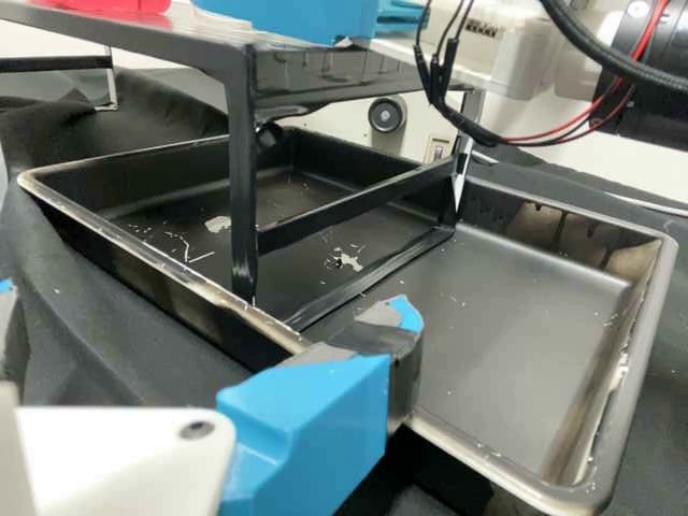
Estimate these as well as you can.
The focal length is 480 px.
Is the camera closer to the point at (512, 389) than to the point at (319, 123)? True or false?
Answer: True
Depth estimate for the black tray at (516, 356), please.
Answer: It's roughly 27.3 centimetres from the lens.
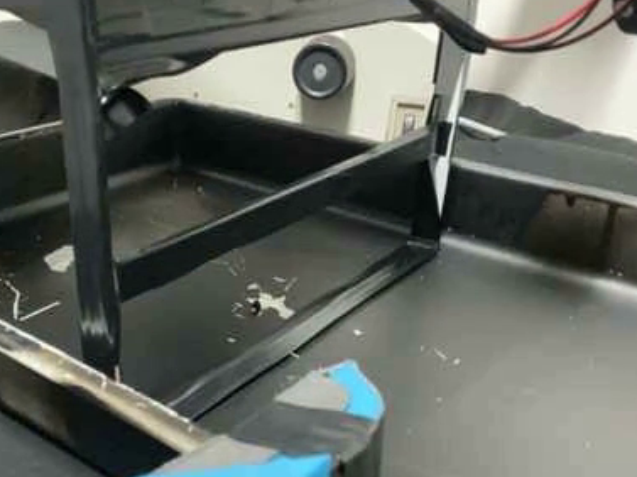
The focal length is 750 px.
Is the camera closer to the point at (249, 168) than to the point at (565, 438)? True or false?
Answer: False
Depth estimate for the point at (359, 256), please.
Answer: It's roughly 40.1 centimetres from the lens.
